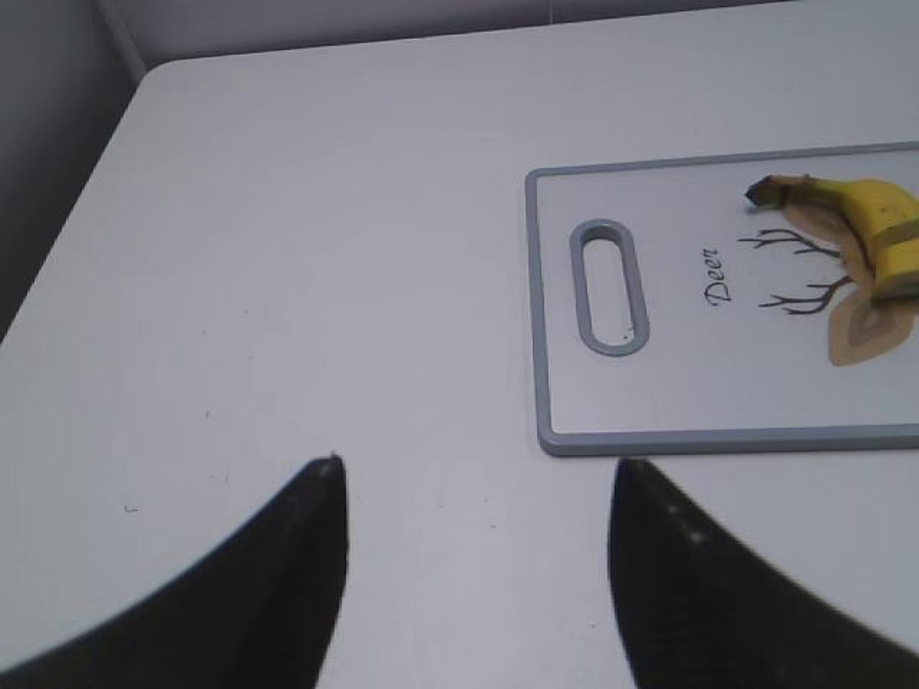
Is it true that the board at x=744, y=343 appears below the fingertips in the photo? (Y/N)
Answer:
N.
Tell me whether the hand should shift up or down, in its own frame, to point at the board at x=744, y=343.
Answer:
Down.
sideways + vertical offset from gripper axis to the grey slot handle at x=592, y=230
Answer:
Right: 8.0 centimeters, then down: 3.4 centimeters.
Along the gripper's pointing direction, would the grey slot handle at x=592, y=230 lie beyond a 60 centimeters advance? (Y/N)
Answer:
N.
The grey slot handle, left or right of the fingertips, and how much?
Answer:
Right: 8.0 centimeters.
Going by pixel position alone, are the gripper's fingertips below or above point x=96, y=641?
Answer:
Above.
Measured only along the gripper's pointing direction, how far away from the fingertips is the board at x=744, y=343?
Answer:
26.5 centimeters.
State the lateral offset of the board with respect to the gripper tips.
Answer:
Right: 15.2 centimeters.
